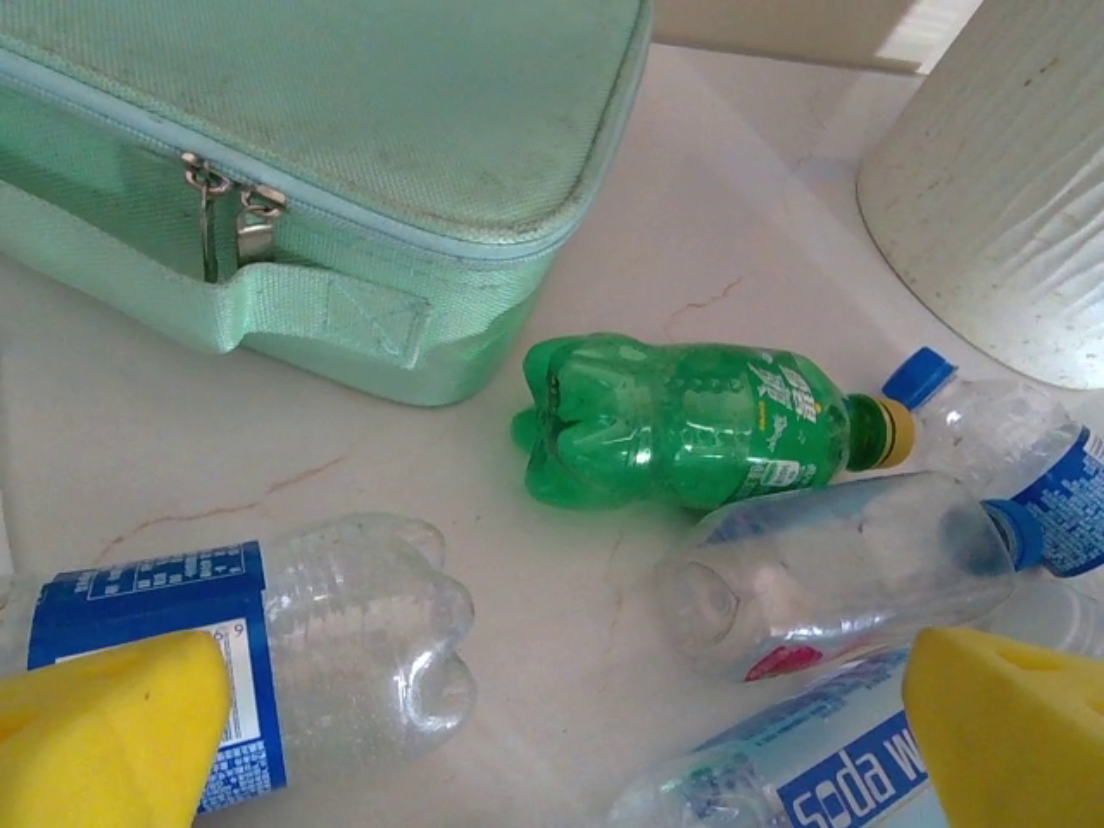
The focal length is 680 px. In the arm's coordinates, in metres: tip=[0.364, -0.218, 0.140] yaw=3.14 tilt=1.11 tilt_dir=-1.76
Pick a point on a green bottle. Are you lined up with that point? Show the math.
Green bottle: at (690, 423)
Spot straight below the gripper: (411, 785)
Offset right in the picture ≈ 0.069 m
Offset up in the picture ≈ 0.100 m
Picture right, in the arm's axes = (cos(yaw), sin(yaw)) = (cos(3.14), sin(3.14)) = (-1.000, 0.002)
Picture up, in the arm's axes = (-sin(yaw), cos(yaw)) = (-0.002, -1.000)
Move = offset right · picture right + offset up · picture up = 0.069 · (-1.000, 0.002) + 0.100 · (-0.002, -1.000) = (-0.069, -0.100) m
Target = tip + move = (0.364, -0.218) + (-0.069, -0.100) = (0.295, -0.318) m
Distance to move = √((-0.069)² + (-0.100)²) = 0.121 m
Lined up (within 0.02 m)? 0.121 ≥ 0.02, so no
